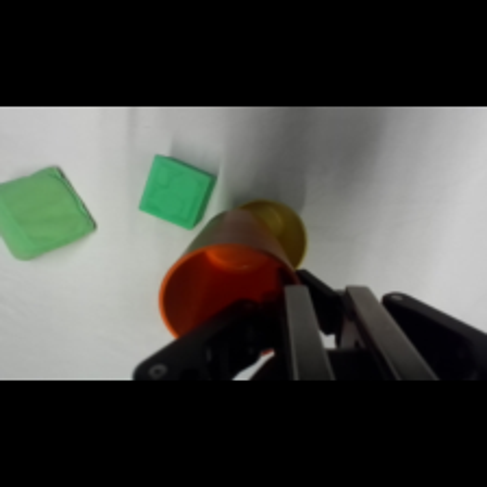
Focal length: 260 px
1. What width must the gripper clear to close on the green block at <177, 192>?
About 5.7 cm
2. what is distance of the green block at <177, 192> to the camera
About 25.0 cm
